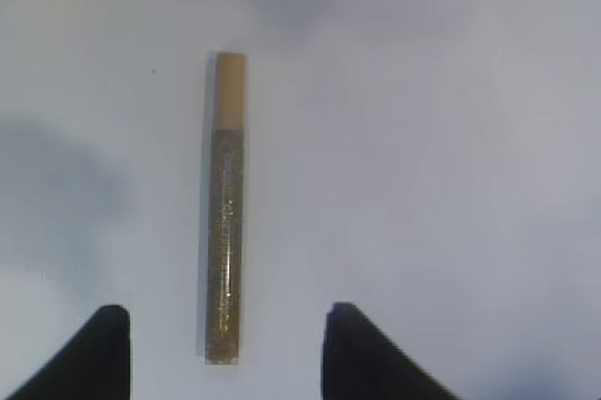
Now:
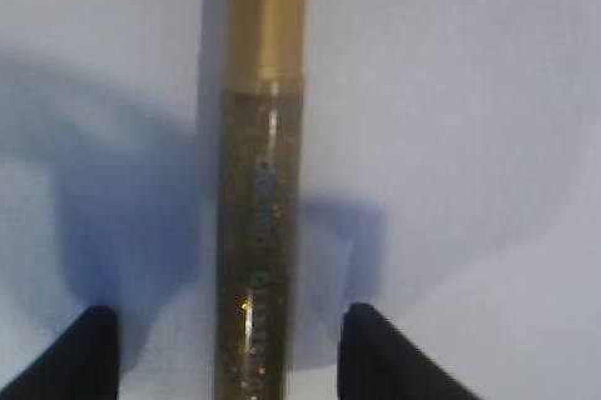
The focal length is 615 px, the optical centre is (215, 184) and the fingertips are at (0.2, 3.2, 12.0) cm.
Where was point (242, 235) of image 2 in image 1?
[219, 188]
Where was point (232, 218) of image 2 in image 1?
[215, 181]
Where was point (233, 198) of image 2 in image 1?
[216, 172]
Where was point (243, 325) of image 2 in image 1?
[220, 221]
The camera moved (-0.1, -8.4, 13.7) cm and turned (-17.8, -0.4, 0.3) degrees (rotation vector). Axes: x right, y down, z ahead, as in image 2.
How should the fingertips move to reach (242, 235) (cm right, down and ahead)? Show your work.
Same point in image 1: (219, 188)
Lens distortion: small
Corrected for the turn = (219, 188) rotated by (17.8, 0.4, -0.3) degrees = (223, -9)
Disparity in y = -9 - 235 = -244 px
Pixels from centre = -9 - 184 = -193 px
Depth = (focal length · move down - pixels from centre · move ahead) / disparity = (615 · (-8.4) - (-193) · 13.7) / (-244) = (-5166 - (-2644.1)) / (-244) = -2521.9 / (-244) = 10.3 cm
Right of the camera = (x - centre x) · depth / focal length = (242 - 215) · 10.3 / 615 = 0.5 cm
Down from the camera = (y - centre y) · depth / focal length = (235 - 184) · 10.3 / 615 = 0.9 cm
From the fingertips = (right, down, depth) - fingertips = (0.5, 0.9, 10.3) - (0.2, 3.2, 12.0) = (0.3, -2.3, -1.7) cm
Between the fingers? no
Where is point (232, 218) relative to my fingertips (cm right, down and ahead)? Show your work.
Same point in image 1: (215, 181)
Lens distortion: small
Corrected for the turn = (215, 181) rotated by (17.8, 0.4, -0.3) degrees = (219, -17)
Disparity in y = -17 - 218 = -235 px
Pixels from centre = -17 - 184 = -201 px
Depth = (focal length · move down - pixels from centre · move ahead) / disparity = (615 · (-8.4) - (-201) · 13.7) / (-235) = (-5166 - (-2753.7)) / (-235) = -2412.3 / (-235) = 10.3 cm
Right of the camera = (x - centre x) · depth / focal length = (232 - 215) · 10.3 / 615 = 0.3 cm
Down from the camera = (y - centre y) · depth / focal length = (218 - 184) · 10.3 / 615 = 0.6 cm
From the fingertips = (right, down, depth) - fingertips = (0.3, 0.6, 10.3) - (0.2, 3.2, 12.0) = (0.1, -2.6, -1.7) cm
Between the fingers? no
